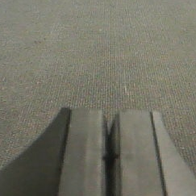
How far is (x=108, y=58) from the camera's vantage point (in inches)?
18.64

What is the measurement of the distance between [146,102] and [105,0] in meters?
0.341

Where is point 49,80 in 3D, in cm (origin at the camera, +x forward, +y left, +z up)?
(42.6, 5.2, 1.8)

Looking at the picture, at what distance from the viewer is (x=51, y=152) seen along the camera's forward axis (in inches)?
3.60

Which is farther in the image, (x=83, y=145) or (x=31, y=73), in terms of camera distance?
(x=31, y=73)

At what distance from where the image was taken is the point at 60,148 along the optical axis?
0.093 m

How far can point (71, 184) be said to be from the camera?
0.080 metres

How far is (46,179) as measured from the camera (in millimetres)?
81

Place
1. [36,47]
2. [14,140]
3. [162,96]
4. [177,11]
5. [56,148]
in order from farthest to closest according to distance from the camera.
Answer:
[177,11] → [36,47] → [162,96] → [14,140] → [56,148]

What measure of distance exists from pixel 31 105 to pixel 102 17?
0.265 metres

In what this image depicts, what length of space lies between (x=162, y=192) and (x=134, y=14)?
0.549 meters

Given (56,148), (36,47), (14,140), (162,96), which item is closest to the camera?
(56,148)

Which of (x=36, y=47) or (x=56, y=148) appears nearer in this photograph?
(x=56, y=148)

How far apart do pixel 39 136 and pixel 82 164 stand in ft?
0.060

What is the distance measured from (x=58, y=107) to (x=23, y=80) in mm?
69

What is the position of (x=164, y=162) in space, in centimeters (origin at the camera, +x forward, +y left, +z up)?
(9.1, -1.5, -1.4)

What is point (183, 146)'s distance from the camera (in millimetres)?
330

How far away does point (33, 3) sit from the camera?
67.0 centimetres

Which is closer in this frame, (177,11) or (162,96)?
(162,96)

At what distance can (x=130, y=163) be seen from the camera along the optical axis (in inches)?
3.52

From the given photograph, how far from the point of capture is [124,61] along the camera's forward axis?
468 millimetres

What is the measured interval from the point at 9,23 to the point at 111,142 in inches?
20.57

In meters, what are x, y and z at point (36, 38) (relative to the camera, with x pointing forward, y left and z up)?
(0.531, 0.084, 0.080)
